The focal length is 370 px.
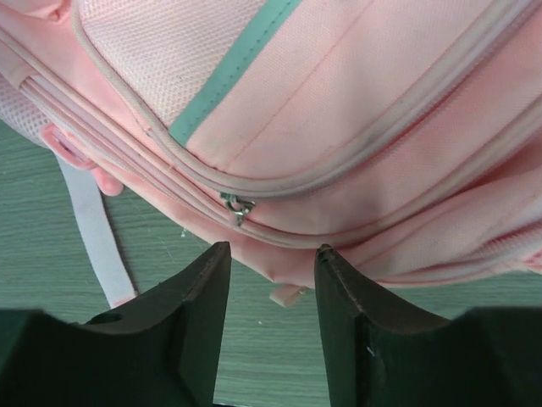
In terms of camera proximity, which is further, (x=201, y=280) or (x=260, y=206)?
(x=260, y=206)

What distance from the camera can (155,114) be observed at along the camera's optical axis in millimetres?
149

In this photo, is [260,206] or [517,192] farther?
[260,206]

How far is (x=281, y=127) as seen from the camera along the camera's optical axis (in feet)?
0.43

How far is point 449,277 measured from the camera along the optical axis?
13.6 centimetres

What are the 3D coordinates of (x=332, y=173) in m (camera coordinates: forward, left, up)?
(0.131, -0.022, 0.011)

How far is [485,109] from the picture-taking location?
120 millimetres

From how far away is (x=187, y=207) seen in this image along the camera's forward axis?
0.17 meters

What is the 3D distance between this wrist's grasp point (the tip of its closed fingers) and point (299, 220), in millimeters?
18

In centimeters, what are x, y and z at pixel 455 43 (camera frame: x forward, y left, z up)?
(11.1, -5.7, 4.9)

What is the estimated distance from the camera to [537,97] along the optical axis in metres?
0.12

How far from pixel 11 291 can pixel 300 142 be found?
0.28m

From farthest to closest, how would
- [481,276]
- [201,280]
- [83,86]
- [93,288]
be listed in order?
[93,288] → [83,86] → [481,276] → [201,280]

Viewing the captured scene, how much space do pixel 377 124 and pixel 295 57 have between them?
3.7 centimetres

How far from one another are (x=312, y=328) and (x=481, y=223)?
12.0 cm

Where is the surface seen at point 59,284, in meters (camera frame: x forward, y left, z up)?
(0.271, 0.156, -0.060)

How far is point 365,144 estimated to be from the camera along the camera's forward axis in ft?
0.41

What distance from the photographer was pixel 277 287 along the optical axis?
0.688 ft

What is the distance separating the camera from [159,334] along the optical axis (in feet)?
0.21

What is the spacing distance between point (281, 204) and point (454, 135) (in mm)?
68

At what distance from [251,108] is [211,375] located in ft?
0.30

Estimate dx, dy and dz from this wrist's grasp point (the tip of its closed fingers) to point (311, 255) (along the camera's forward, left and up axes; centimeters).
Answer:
(1.5, -1.8, -0.4)

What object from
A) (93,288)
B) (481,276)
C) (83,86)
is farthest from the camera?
(93,288)

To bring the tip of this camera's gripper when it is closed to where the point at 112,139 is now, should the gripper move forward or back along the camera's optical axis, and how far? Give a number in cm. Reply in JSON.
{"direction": "forward", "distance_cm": 3.1}

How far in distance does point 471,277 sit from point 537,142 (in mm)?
53

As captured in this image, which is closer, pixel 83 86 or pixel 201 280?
pixel 201 280

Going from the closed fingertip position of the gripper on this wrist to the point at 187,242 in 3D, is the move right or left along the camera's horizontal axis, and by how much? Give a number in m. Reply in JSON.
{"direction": "left", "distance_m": 0.051}
